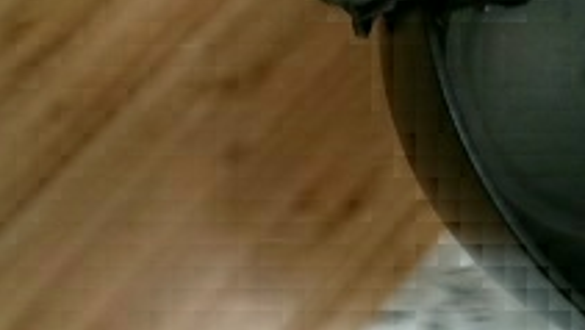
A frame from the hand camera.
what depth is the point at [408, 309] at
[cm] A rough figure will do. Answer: 37 centimetres
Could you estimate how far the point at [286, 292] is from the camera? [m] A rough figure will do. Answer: 0.36 metres
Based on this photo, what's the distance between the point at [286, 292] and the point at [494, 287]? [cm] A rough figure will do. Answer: 9 centimetres
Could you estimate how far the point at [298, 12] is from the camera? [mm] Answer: 380 millimetres
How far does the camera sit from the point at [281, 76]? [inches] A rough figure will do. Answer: 15 inches
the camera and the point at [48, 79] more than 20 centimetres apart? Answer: yes
